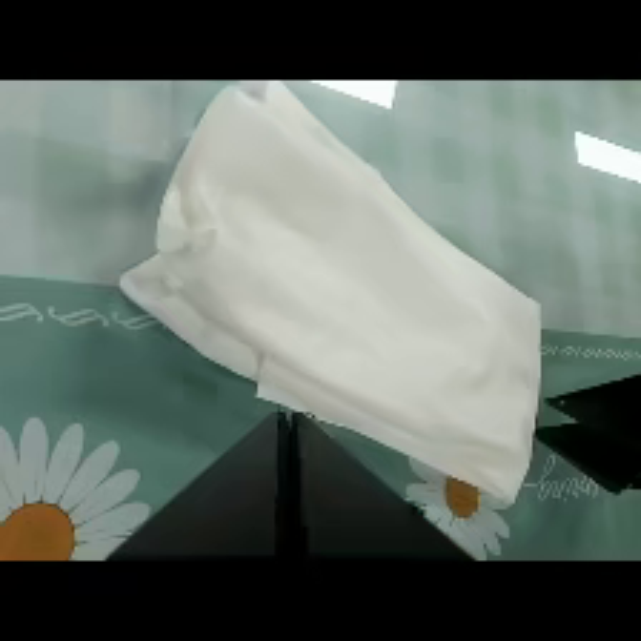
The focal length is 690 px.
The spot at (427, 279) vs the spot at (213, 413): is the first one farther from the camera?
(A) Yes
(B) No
A
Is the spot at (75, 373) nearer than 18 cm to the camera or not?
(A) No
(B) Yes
A
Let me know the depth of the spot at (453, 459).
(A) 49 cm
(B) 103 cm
A
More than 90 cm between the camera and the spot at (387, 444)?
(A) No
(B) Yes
A
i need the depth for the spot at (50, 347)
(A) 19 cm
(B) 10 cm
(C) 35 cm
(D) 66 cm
C
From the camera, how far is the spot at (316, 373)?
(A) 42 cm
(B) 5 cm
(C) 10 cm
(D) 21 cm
A
